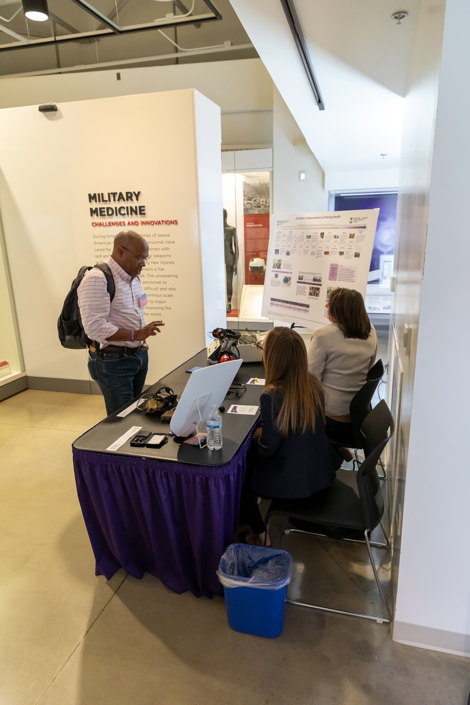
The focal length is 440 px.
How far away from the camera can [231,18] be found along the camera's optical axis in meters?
6.96

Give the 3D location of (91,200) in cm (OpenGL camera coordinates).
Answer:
(-146, 155, -449)

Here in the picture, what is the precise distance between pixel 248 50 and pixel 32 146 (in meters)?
4.51

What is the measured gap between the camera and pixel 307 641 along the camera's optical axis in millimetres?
1934

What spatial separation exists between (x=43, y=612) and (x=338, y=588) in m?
1.47

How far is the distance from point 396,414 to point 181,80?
20.9 feet

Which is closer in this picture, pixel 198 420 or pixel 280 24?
pixel 198 420

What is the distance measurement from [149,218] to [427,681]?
159 inches

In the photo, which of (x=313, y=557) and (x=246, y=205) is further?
(x=246, y=205)

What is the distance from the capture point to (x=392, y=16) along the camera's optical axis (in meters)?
2.60

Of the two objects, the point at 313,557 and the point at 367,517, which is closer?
the point at 367,517

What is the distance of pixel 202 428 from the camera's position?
2295 millimetres

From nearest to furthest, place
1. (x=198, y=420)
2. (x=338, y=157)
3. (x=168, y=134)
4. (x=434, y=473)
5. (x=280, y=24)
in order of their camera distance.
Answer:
(x=434, y=473), (x=198, y=420), (x=280, y=24), (x=168, y=134), (x=338, y=157)

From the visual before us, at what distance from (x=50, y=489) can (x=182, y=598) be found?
1.54m

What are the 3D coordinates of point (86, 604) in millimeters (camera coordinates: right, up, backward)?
(-740, -1259, -2203)

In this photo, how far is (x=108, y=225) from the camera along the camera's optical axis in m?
4.48

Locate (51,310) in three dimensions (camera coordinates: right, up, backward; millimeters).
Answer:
(-2031, 461, -4895)

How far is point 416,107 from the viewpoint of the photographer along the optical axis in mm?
2375

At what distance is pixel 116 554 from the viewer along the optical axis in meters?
2.29

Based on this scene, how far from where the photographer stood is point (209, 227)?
4406mm

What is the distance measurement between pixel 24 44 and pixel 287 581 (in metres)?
7.86

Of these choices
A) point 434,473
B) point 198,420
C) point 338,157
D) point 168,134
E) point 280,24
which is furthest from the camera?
point 338,157

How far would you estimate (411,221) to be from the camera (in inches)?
88.4
